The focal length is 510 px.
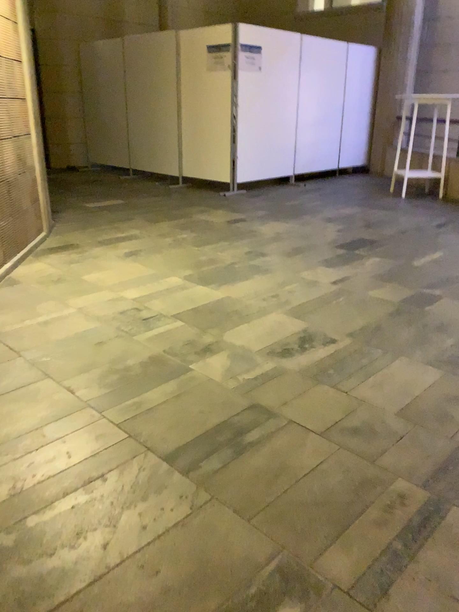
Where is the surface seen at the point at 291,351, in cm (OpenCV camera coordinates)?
(29, 24, 235)

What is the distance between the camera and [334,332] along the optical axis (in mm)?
2557

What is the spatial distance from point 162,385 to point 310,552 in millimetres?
948

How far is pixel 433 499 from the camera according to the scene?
1439 mm

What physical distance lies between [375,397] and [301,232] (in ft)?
9.27

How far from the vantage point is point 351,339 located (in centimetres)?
247

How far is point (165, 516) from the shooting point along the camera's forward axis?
137 cm

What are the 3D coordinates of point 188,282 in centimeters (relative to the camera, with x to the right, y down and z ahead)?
(-25, -11, 326)

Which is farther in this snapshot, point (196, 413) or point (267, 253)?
point (267, 253)

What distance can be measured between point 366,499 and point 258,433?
437 millimetres

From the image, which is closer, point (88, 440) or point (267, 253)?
point (88, 440)

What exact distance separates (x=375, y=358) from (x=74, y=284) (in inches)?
74.5

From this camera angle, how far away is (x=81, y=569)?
1.21 meters

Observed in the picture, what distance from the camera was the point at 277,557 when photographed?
125 cm

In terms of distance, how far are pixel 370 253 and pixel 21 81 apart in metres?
2.75

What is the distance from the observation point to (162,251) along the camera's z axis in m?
3.95

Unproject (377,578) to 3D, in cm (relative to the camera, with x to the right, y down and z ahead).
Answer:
(35, 66, 120)

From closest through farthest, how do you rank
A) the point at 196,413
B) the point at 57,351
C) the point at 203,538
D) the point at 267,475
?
the point at 203,538, the point at 267,475, the point at 196,413, the point at 57,351

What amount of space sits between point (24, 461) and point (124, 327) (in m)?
1.05

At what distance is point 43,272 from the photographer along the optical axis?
3389 mm

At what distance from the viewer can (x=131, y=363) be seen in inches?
86.7

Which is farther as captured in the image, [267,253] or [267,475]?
[267,253]

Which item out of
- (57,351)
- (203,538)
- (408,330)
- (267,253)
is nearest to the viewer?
(203,538)
